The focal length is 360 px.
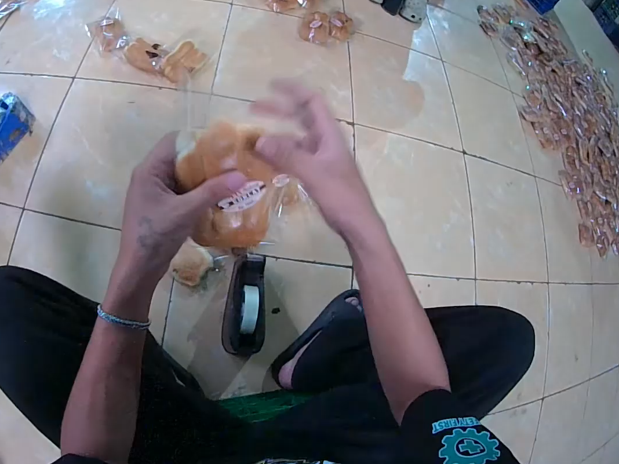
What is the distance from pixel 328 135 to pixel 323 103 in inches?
1.33

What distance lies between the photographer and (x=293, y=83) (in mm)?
328

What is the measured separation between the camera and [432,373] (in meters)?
0.367

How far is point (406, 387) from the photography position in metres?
0.365

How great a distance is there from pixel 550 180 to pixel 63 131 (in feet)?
5.640

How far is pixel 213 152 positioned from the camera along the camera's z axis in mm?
289

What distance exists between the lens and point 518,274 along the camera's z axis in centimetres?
103.2

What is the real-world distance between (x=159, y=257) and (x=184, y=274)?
451 mm

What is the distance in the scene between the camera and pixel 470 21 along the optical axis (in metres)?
1.364

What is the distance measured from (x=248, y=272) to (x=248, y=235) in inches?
13.69

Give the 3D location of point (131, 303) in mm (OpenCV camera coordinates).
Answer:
(-148, 65, 272)

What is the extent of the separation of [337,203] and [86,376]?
0.909 ft

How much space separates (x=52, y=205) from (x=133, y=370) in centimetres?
58.2

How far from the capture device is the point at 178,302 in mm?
707

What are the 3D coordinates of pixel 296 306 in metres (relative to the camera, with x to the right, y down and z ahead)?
(-0.026, 0.163, 0.776)

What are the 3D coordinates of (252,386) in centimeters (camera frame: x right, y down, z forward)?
(-10.7, 33.2, 70.3)

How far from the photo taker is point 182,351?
0.676 metres

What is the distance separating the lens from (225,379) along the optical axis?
0.686 meters
